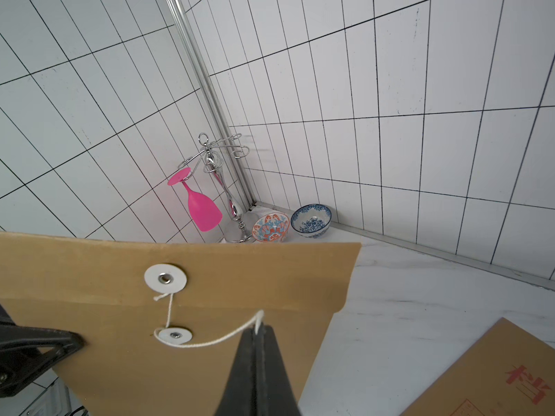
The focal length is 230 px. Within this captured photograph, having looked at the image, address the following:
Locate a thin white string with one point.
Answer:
[221, 340]

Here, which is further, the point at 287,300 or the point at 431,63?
the point at 431,63

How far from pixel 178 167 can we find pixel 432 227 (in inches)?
27.92

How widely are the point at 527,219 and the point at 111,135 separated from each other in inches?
35.06

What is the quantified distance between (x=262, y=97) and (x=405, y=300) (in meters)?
0.572

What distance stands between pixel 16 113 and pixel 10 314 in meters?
0.521

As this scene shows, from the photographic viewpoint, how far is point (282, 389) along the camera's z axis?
64 millimetres

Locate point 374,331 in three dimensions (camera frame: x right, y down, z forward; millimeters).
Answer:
(186, 226, 474)

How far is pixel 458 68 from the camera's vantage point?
370mm

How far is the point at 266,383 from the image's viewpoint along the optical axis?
0.065 meters

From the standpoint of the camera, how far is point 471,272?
0.516 meters

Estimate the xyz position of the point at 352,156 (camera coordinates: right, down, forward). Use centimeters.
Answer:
(17.6, -11.6, 57.5)

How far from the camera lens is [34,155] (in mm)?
467

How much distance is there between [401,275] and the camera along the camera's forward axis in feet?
1.800

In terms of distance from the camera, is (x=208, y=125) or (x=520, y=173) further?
(x=208, y=125)

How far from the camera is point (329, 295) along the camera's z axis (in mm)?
146

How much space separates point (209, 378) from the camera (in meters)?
0.203

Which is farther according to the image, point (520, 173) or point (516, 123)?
point (520, 173)
